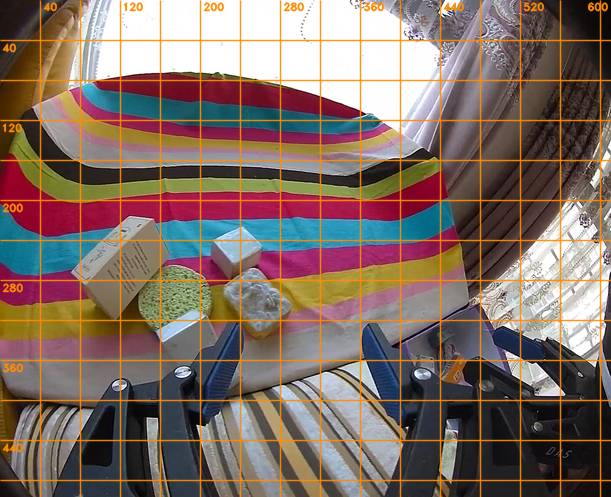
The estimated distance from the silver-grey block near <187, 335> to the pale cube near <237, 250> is 11.0 cm.
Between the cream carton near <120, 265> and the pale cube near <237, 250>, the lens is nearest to the cream carton.
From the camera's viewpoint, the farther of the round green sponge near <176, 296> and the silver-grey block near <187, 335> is the round green sponge.
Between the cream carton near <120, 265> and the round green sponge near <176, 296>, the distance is 6.5 cm.
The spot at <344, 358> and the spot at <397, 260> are 22.2 cm apart.
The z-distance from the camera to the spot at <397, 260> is 39.4 cm.
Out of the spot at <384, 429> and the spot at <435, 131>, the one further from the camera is the spot at <435, 131>.
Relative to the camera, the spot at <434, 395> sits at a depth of 6.1 cm.
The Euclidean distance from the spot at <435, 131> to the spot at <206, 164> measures 53.4 cm.
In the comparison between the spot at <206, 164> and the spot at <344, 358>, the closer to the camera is the spot at <344, 358>.
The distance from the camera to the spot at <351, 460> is 11.5 cm.
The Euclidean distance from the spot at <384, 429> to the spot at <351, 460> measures 4.1 cm.
